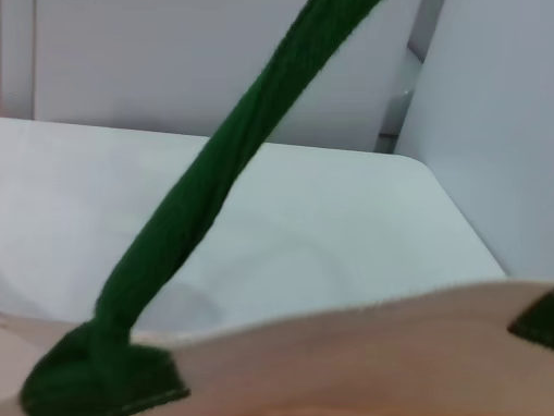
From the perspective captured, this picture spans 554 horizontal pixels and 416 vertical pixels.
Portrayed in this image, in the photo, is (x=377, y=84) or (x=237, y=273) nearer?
(x=237, y=273)

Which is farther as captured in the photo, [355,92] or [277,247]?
[355,92]

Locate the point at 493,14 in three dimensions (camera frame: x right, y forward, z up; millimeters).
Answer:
(194, 600, 173)

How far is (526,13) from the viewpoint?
55.4cm

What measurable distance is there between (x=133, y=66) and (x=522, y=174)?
1.235 feet

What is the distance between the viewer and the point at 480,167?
1.998 feet

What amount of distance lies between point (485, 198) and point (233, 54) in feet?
0.933

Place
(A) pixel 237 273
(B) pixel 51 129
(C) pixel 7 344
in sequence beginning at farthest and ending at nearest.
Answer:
(B) pixel 51 129 > (A) pixel 237 273 > (C) pixel 7 344

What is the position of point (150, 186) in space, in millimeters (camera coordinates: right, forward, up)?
(-111, 575, 19)

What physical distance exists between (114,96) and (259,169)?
167 mm

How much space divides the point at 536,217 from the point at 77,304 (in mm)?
355

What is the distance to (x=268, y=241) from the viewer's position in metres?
0.537

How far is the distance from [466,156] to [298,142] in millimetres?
193

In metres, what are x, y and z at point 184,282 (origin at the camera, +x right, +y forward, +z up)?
(-0.067, 0.474, -0.054)

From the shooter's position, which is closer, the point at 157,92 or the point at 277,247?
the point at 277,247

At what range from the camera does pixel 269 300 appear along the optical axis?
0.475 m

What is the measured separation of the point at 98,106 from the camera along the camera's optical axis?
0.666 metres

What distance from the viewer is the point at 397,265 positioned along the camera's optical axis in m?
0.544

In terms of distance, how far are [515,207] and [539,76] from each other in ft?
0.352

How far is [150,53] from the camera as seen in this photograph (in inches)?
25.60

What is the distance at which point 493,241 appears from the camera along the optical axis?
0.585 m

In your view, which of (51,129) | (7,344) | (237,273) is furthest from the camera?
(51,129)

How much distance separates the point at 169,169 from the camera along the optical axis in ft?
1.989
